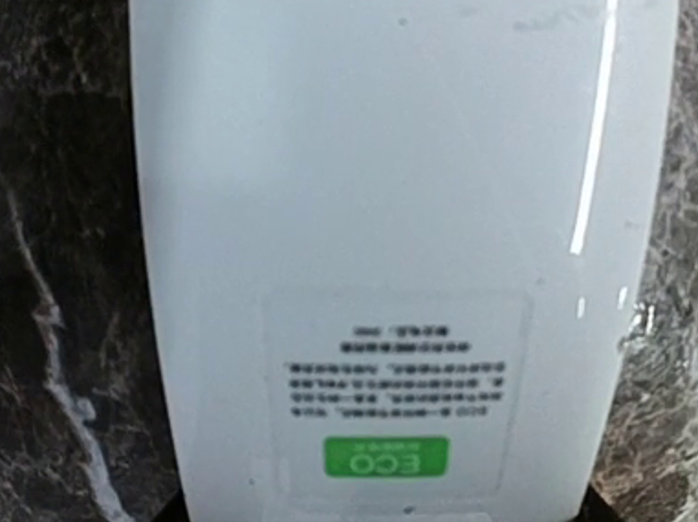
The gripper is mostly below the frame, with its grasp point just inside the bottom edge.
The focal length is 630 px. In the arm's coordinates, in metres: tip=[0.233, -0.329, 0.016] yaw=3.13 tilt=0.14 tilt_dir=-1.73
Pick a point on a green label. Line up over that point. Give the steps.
Green label: at (350, 456)
Where the gripper would land: (384, 512)
Gap right in the image ≈ -0.003 m
Gap up in the image ≈ 0.027 m
Image right, in the arm's axes = (cos(yaw), sin(yaw)) = (cos(3.13), sin(3.13)) = (-1.000, 0.012)
Image up, in the arm's axes = (-sin(yaw), cos(yaw)) = (-0.012, -1.000)
Move = gap right * image right + gap up * image up = -0.003 * (-1.000, 0.012) + 0.027 * (-0.012, -1.000) = (0.003, -0.027) m
Target = tip + move = (0.233, -0.329) + (0.003, -0.027) = (0.236, -0.356) m
Length of the move = sqrt(0.003^2 + (-0.027)^2) = 0.027 m
Lined up already (within 0.02 m)? 0.027 >= 0.02, so no
